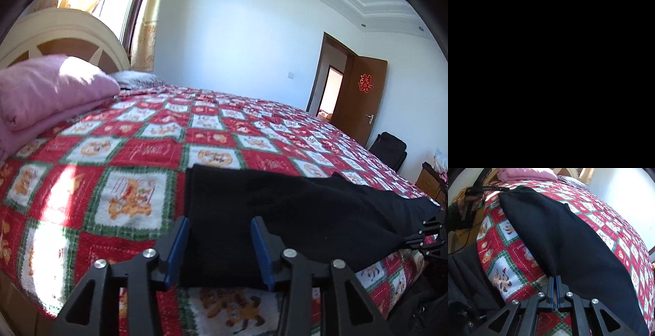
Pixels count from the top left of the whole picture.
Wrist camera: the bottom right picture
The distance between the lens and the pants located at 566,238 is 15.8 cm.
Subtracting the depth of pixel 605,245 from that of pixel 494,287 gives -5.4 cm.
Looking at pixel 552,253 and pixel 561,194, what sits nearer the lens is pixel 552,253.
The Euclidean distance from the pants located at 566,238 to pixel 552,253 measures 4.2 cm.
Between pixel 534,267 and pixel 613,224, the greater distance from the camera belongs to pixel 613,224.
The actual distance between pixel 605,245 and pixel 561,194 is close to 33.6 cm.
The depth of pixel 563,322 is 9.6 cm.
